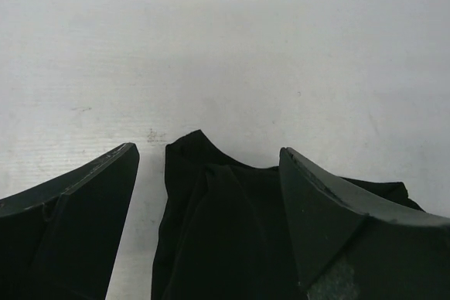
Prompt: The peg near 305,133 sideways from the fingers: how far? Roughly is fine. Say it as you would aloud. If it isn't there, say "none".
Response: none

Prompt: Find a black cloth and give the pixel. If it isn't there, say "none".
Response: 219,230

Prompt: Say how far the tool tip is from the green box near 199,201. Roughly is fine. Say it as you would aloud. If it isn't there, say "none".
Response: none

